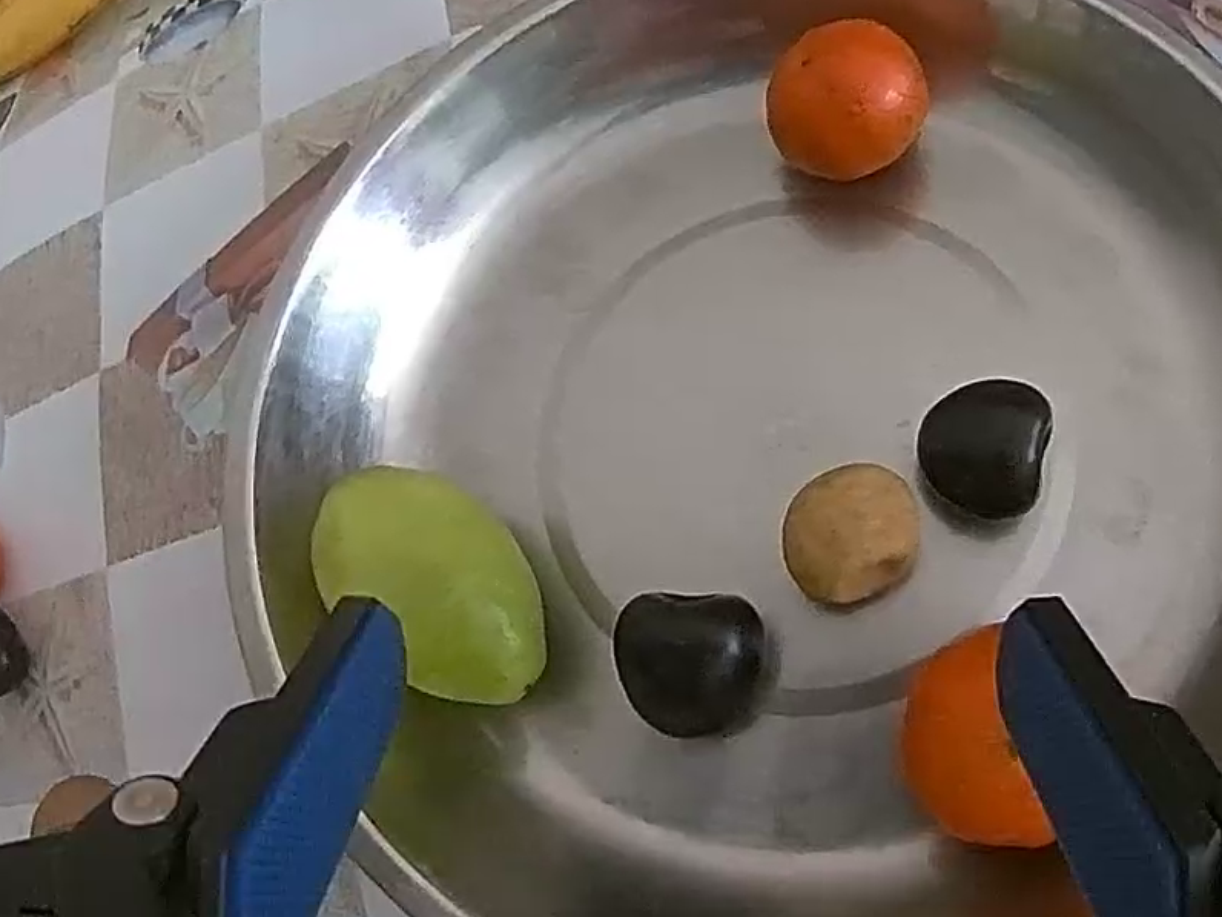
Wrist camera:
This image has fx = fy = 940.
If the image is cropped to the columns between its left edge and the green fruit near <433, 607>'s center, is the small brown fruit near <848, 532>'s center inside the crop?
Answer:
No.
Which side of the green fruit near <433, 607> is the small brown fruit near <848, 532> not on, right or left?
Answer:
Left.
